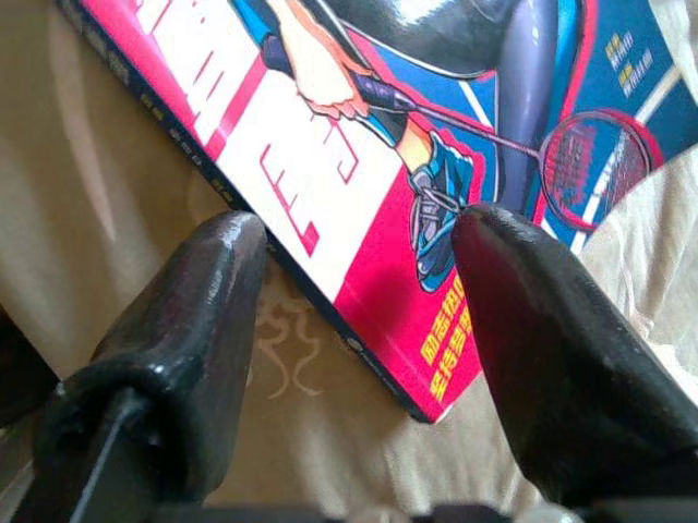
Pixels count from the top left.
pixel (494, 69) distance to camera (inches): 5.2
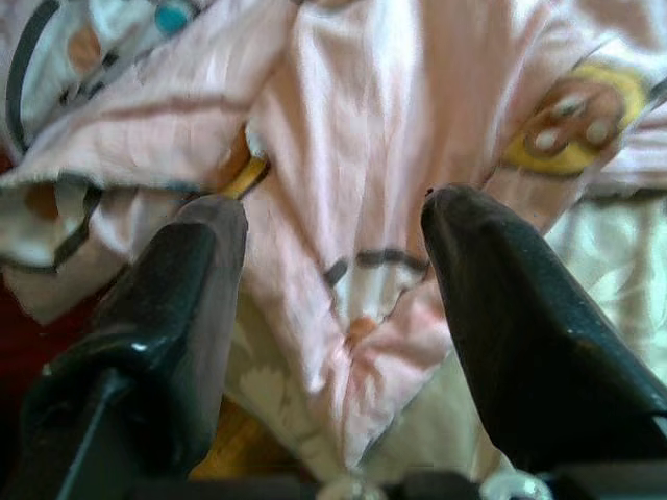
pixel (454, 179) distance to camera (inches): 9.8
